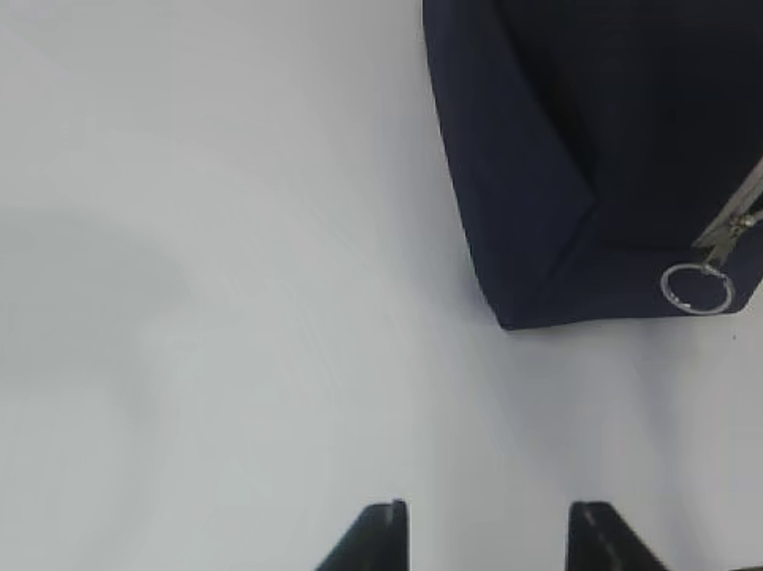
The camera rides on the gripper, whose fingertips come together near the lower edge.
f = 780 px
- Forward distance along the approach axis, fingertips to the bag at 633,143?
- About 17.7 centimetres, forward only.
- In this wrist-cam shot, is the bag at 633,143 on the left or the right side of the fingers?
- Right, I think.
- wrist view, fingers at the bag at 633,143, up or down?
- Nudge it up.
